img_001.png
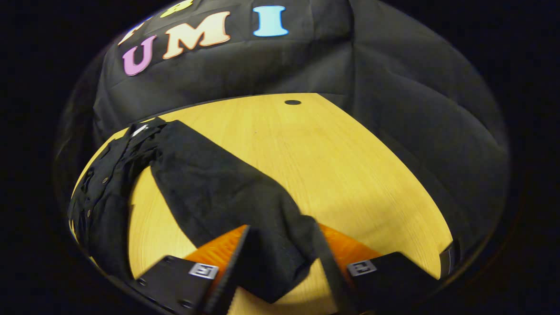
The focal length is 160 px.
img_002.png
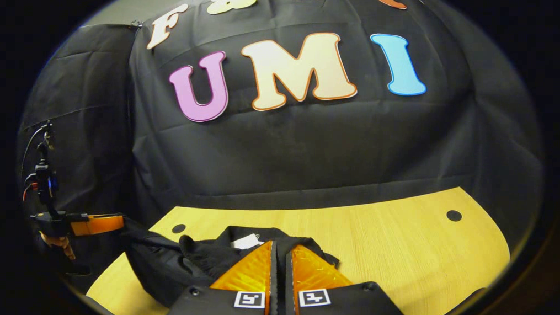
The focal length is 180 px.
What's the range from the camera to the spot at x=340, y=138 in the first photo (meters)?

0.321 m

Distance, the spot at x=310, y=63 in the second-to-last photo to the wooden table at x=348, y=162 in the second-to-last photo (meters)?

0.690 m

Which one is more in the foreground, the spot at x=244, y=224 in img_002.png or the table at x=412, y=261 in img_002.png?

The table at x=412, y=261 in img_002.png

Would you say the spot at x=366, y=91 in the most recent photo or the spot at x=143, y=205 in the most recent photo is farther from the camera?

The spot at x=143, y=205 in the most recent photo

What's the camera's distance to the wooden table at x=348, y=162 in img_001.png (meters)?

0.253 m

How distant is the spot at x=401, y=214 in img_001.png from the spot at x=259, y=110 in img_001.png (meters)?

0.460 m

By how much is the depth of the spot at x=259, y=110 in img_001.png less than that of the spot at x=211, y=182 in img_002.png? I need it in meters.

0.291 m

